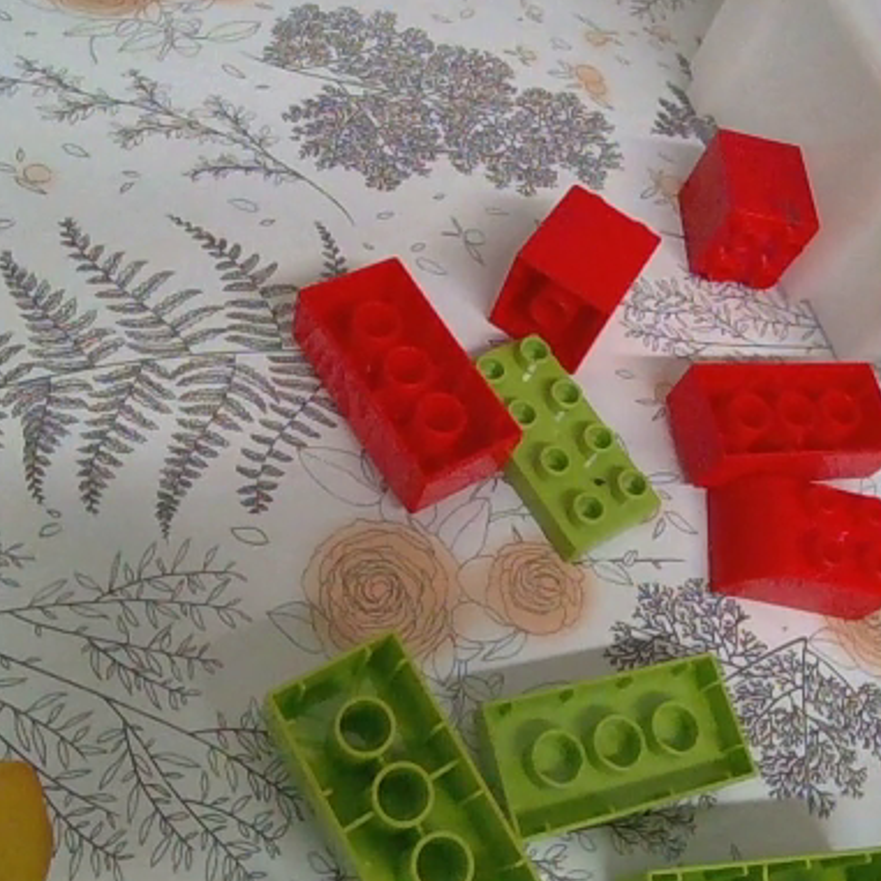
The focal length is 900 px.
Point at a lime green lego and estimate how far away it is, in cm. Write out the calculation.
Position in the image: (572, 472)
Endpoints: (492, 352), (614, 534)
Span in the image = √((614 - 492)² + (534 - 352)²) = 219 px
True span ≈ 6.1 cm
Depth = focal length × true span / span in the image = 900 × 6.1 / 219 = 25.1 cm
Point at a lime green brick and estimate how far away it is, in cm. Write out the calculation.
Position in the image: (588, 754)
Endpoints: (603, 679), (632, 812)
Span in the image = √((632 - 603)² + (812 - 679)²) = 136 px
True span ≈ 3.1 cm
Depth = focal length × true span / span in the image = 900 × 3.1 / 136 = 20.5 cm
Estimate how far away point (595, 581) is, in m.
0.246
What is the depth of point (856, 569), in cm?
24.5
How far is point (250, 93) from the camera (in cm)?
29.8
